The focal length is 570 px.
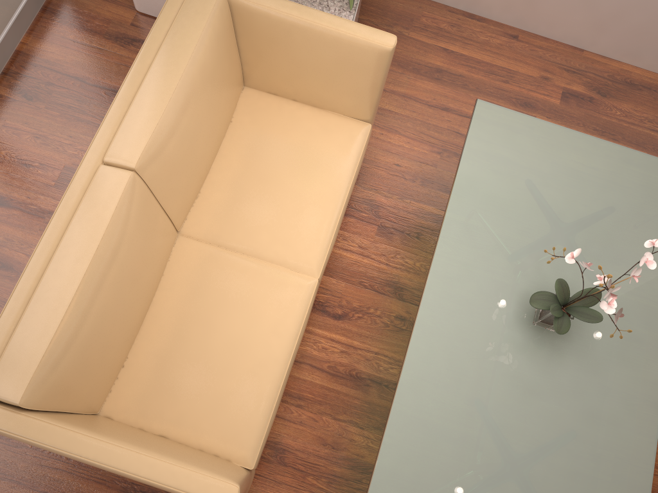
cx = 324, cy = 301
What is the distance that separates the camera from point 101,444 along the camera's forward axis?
63.5 inches

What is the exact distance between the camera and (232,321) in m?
2.13

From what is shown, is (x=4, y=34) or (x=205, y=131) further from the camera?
(x=4, y=34)

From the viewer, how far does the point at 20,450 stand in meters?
2.33

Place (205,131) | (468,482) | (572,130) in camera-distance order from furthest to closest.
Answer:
(572,130) > (205,131) > (468,482)

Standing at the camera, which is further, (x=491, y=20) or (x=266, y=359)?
(x=491, y=20)

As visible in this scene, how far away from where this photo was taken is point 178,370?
2070 mm

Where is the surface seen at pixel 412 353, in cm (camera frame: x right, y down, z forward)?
(31, 18, 201)

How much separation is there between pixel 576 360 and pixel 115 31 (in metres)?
2.75

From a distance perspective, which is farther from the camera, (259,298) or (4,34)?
(4,34)

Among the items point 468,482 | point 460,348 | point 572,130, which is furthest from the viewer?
point 572,130

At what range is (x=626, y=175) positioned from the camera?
91.2 inches

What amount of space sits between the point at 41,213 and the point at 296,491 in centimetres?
172

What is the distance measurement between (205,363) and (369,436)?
0.82 m

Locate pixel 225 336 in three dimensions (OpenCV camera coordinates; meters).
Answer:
(-0.37, 0.13, 2.11)

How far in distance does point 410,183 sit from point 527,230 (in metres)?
0.82

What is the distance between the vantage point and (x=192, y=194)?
223cm

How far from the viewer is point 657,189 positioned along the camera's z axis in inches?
90.9

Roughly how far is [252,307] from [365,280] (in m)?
0.71

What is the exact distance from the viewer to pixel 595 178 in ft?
7.54

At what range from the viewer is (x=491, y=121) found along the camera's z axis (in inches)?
92.1

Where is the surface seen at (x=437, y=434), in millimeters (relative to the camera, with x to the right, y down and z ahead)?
(383, 456, 1936)

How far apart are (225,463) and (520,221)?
4.67 ft
